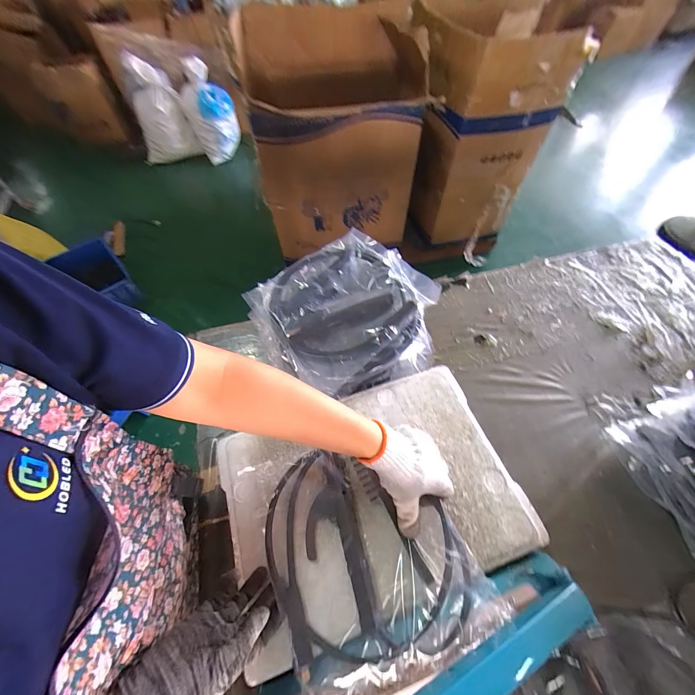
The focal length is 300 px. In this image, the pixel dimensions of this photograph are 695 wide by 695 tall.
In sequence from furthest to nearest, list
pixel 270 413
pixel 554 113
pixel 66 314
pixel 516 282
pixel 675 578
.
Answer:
pixel 554 113 → pixel 516 282 → pixel 675 578 → pixel 270 413 → pixel 66 314

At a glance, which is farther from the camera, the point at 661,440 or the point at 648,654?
the point at 661,440

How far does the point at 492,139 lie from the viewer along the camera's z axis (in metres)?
1.139

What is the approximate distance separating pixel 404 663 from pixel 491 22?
1997mm

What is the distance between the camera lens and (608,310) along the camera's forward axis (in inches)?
25.88

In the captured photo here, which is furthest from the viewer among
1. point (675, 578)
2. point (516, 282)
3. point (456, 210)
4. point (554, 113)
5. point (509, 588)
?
point (456, 210)

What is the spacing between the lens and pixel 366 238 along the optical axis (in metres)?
0.581

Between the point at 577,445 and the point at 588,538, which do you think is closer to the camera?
the point at 588,538

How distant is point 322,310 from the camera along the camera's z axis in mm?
496

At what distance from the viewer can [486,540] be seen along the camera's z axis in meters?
0.395

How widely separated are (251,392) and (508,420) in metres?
0.466

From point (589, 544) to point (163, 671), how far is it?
0.547 metres

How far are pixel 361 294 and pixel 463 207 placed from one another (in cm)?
115.5

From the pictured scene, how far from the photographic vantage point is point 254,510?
40.7 cm

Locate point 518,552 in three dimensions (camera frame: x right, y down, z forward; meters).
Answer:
(0.222, 0.267, 0.387)

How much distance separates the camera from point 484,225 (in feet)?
4.801

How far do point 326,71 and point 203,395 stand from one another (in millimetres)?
1389

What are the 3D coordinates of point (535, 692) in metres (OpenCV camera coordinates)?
(0.225, 0.414, 0.357)

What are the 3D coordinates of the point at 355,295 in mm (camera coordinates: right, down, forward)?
(14, -90, 522)

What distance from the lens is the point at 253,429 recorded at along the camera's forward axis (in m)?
0.323

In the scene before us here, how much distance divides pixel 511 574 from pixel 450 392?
0.250 meters

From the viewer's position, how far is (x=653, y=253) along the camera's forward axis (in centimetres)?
73.8

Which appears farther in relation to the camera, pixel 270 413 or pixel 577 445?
pixel 577 445
